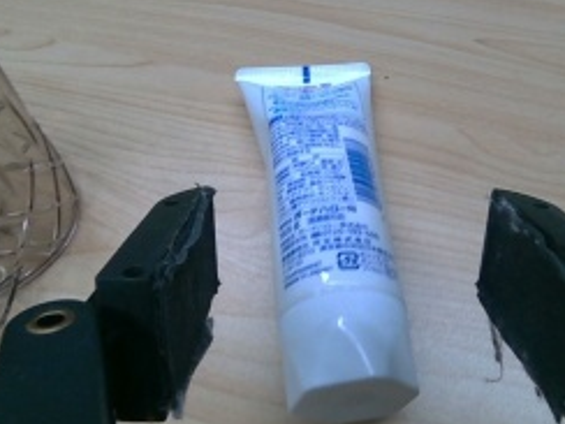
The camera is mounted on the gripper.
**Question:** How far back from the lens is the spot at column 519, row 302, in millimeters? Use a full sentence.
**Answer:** The range from the camera to the spot at column 519, row 302 is 86 millimeters.

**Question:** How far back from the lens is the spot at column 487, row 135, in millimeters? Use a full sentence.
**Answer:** The range from the camera to the spot at column 487, row 135 is 211 millimeters.

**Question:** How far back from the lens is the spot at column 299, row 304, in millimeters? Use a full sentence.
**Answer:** The range from the camera to the spot at column 299, row 304 is 139 millimeters.

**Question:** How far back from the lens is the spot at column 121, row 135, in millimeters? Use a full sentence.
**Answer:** The range from the camera to the spot at column 121, row 135 is 237 millimeters.

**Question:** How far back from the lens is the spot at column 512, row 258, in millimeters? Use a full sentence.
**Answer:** The range from the camera to the spot at column 512, row 258 is 88 millimeters.

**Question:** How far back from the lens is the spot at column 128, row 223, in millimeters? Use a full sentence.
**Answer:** The range from the camera to the spot at column 128, row 223 is 209 millimeters.

